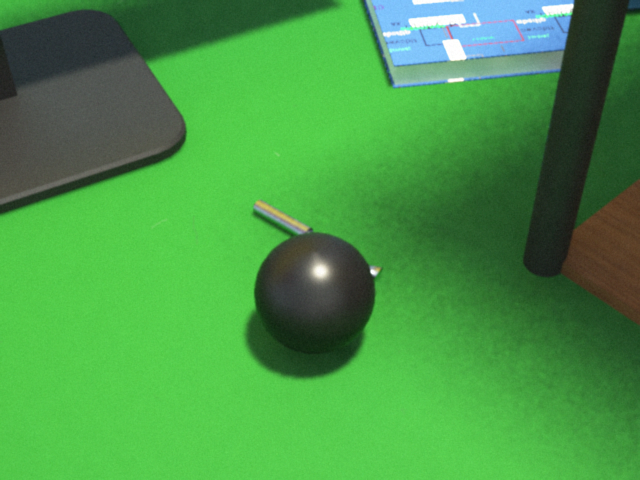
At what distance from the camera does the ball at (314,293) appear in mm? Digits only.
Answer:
425
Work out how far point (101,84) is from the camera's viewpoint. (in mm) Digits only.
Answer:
603
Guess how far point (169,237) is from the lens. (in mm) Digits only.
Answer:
521
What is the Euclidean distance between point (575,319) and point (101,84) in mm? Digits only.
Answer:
320
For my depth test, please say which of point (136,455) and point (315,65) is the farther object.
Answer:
point (315,65)
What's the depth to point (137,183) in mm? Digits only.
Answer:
552
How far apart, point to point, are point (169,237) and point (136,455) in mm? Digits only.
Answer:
135
